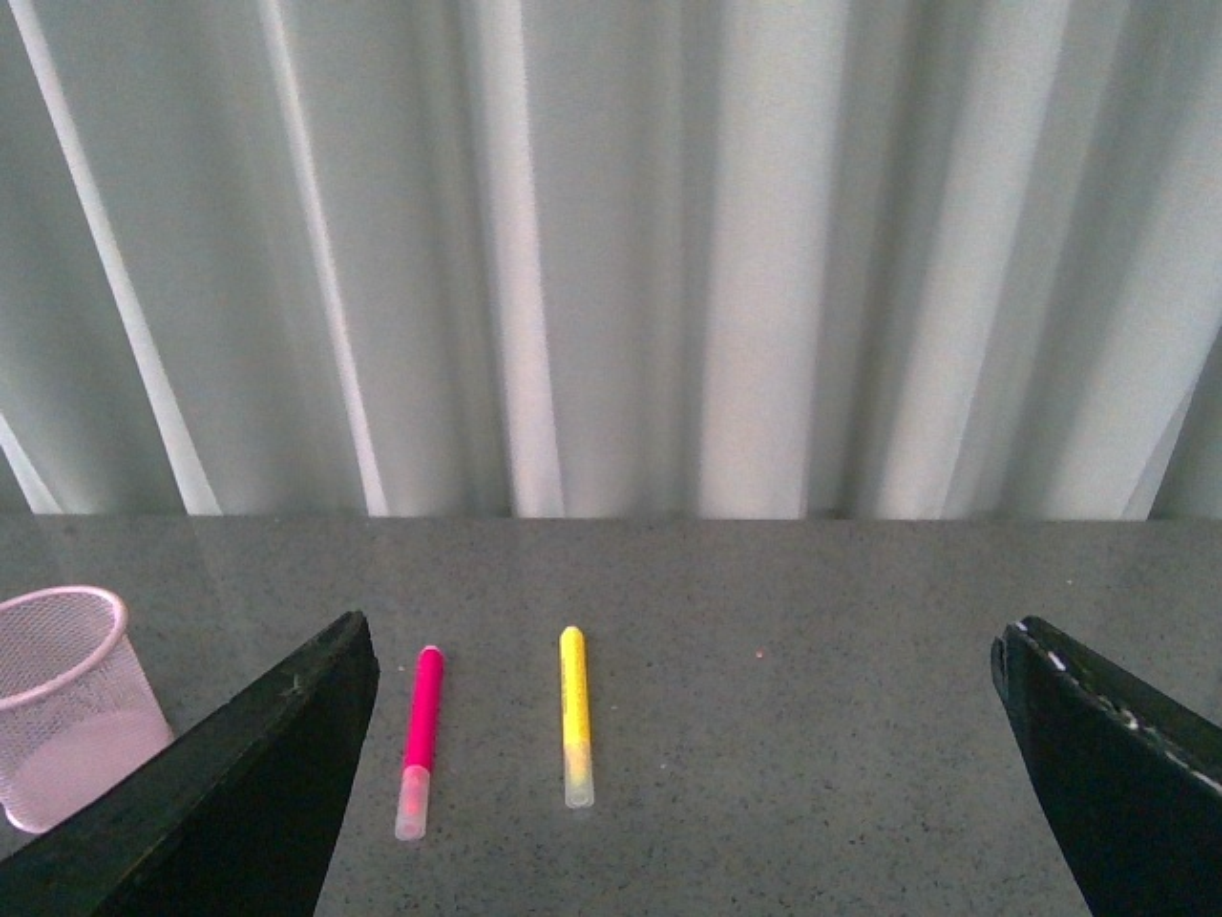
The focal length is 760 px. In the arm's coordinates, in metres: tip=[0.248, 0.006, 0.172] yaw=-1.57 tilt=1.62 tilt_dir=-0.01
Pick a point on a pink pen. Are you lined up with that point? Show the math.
Pink pen: pixel (417, 734)
Spot straight below the gripper: below the image
Error right in the image ≈ -0.126 m
Error up in the image ≈ 0.239 m
Image right, in the arm's axes = (cos(yaw), sin(yaw)) = (cos(-1.57), sin(-1.57)) = (0.001, -1.000)
Image up, in the arm's axes = (-sin(yaw), cos(yaw)) = (1.000, 0.001)
Move = error right * image right + error up * image up = -0.126 * (0.001, -1.000) + 0.239 * (1.000, 0.001) = (0.239, 0.126) m
Goal = tip + move = (0.248, 0.006) + (0.239, 0.126) = (0.487, 0.132) m
Distance to move = sqrt(0.239^2 + 0.126^2) = 0.270 m
Lined up (within 0.02 m)? 0.270 >= 0.02, so no
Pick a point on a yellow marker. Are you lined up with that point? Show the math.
Yellow marker: pixel (575, 738)
Spot straight below the gripper: below the image
Error right in the image ≈ -0.035 m
Error up in the image ≈ 0.238 m
Image right, in the arm's axes = (cos(yaw), sin(yaw)) = (cos(-1.57), sin(-1.57)) = (0.001, -1.000)
Image up, in the arm's axes = (-sin(yaw), cos(yaw)) = (1.000, 0.001)
Move = error right * image right + error up * image up = -0.035 * (0.001, -1.000) + 0.238 * (1.000, 0.001) = (0.238, 0.035) m
Goal = tip + move = (0.248, 0.006) + (0.238, 0.035) = (0.486, 0.041) m
Distance to move = sqrt(0.238^2 + 0.035^2) = 0.241 m
Lined up (within 0.02 m)? 0.241 >= 0.02, so no
